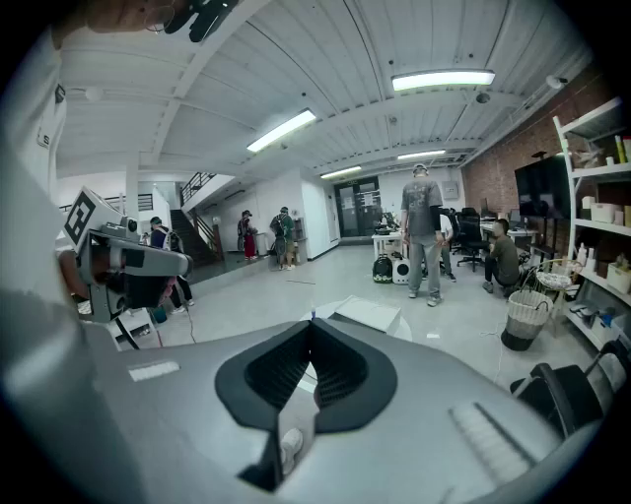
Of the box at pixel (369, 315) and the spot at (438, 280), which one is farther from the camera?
spot at (438, 280)
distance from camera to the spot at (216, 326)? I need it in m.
1.686
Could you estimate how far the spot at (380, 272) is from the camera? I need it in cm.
237.1
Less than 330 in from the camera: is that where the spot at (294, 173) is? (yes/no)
Yes
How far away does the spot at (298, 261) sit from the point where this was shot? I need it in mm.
4231
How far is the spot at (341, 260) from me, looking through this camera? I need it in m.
4.047
